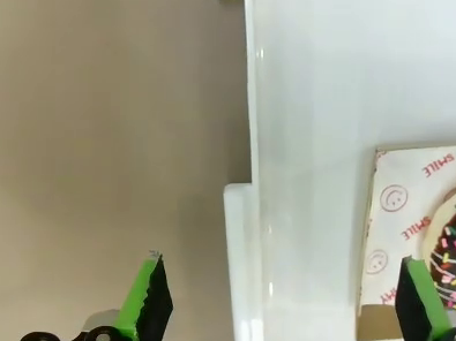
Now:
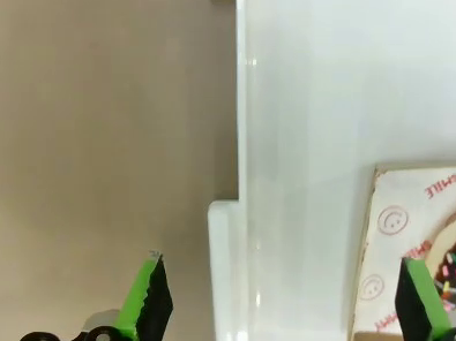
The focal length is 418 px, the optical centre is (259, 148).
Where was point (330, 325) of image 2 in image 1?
[338, 299]
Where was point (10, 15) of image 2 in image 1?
[27, 17]
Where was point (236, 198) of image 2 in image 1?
[249, 181]
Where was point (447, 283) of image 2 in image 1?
[446, 255]
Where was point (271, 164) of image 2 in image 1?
[280, 148]
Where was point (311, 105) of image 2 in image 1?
[315, 93]
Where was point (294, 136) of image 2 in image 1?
[301, 122]
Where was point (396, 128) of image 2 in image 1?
[394, 112]
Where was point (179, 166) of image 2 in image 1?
[194, 153]
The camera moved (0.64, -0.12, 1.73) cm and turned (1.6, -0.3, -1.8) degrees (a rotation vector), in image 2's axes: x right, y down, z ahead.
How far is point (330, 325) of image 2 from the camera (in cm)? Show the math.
Same point in image 1: (338, 299)
Lens distortion: too large to triangulate
Estimated depth ≈ 24.8 cm
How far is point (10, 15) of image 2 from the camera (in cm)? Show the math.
Same point in image 1: (27, 17)
Lens distortion: too large to triangulate
Estimated depth ≈ 20.1 cm
